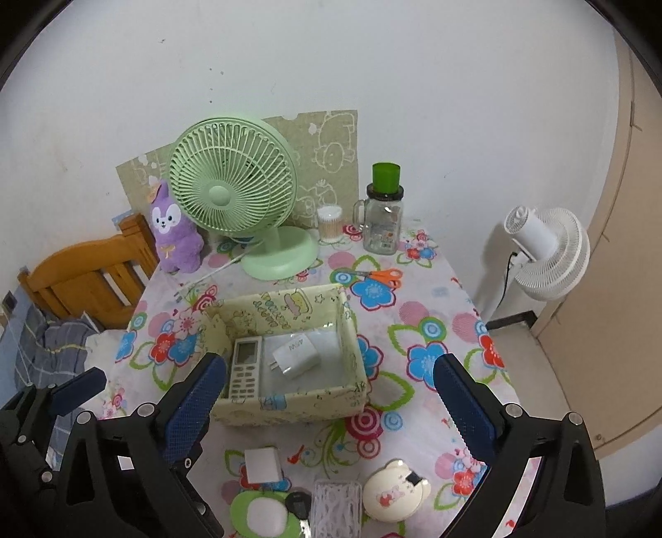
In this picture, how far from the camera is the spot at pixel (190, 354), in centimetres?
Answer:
38.5 centimetres
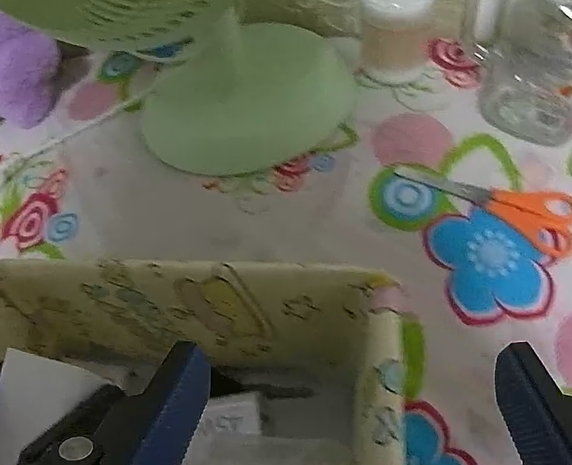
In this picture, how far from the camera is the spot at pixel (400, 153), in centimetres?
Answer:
32.8 centimetres
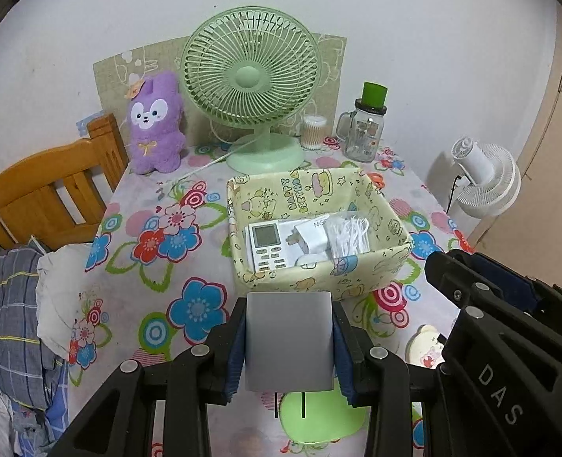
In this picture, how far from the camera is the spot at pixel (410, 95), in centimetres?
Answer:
56.1 centimetres
